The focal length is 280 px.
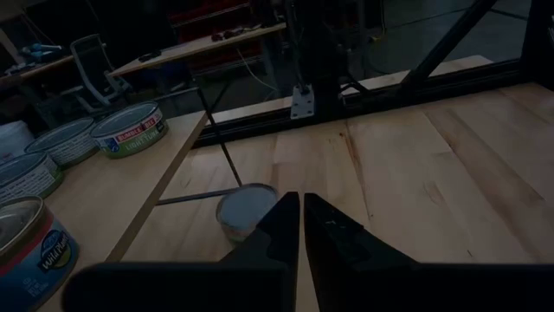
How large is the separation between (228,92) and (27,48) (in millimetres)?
2475

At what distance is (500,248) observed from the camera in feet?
0.901

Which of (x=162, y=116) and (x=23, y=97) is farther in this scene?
(x=23, y=97)

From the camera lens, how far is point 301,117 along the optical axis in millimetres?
589

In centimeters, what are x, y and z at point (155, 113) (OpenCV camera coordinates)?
(-15.3, -5.5, 34.5)

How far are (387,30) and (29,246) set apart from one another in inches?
160.10

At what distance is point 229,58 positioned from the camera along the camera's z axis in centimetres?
324.7

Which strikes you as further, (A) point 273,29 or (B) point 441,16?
(B) point 441,16

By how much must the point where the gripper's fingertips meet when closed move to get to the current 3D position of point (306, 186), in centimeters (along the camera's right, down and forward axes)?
(3.3, 2.4, 32.2)

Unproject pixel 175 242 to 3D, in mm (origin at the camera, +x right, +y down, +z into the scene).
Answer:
(-151, 122, 408)

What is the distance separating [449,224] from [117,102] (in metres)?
3.532

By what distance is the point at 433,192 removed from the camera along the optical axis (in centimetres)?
35.5

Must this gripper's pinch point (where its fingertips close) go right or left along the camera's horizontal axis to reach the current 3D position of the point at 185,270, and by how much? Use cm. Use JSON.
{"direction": "left", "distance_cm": 2.2}

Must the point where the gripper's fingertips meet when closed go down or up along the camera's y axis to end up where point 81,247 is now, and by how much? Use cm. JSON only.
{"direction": "down", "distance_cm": 4.9}

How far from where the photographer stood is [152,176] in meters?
0.276

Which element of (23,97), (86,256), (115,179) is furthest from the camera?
(23,97)

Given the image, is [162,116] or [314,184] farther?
[314,184]

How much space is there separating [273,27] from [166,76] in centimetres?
145.6

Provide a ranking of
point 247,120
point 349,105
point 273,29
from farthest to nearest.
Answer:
point 273,29 → point 247,120 → point 349,105

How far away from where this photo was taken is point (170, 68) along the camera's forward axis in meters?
3.141

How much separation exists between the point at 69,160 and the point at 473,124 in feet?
1.929

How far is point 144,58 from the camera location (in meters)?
2.915

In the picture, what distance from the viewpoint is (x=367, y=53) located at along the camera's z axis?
126.91 inches

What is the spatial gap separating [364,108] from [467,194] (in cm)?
27.5

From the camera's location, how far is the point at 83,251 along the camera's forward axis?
209mm

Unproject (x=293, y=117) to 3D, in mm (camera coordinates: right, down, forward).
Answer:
(32, -87, 594)

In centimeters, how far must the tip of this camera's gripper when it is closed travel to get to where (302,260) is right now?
23.8
